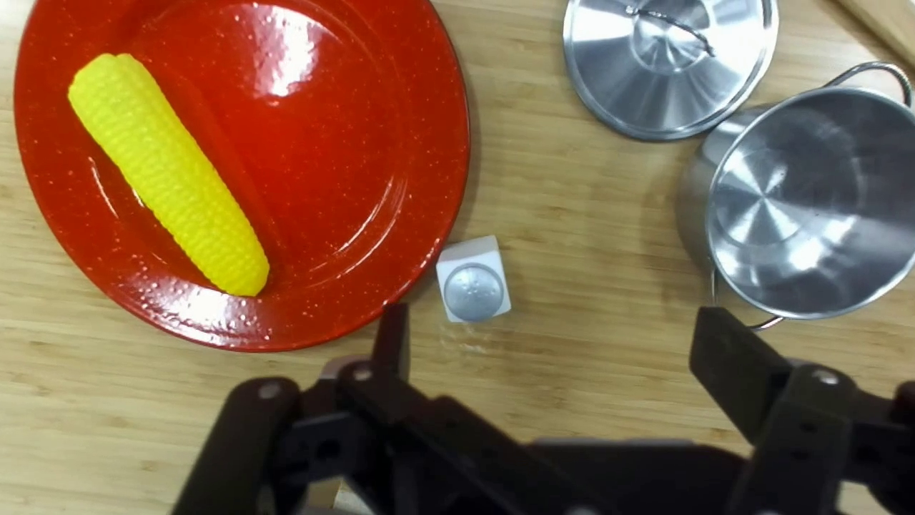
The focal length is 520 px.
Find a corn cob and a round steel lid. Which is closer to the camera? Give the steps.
Corn cob: pixel (119, 102), depth ≈ 26.6 cm
Round steel lid: pixel (668, 58), depth ≈ 30.7 cm
Depths: 26.6 < 30.7
Closer: corn cob
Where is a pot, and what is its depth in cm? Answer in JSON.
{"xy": [795, 199], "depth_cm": 31.1}
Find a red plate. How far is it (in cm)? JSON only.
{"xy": [312, 84], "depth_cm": 31.1}
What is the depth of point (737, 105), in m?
0.308
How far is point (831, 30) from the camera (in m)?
0.307
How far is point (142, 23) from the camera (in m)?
0.293
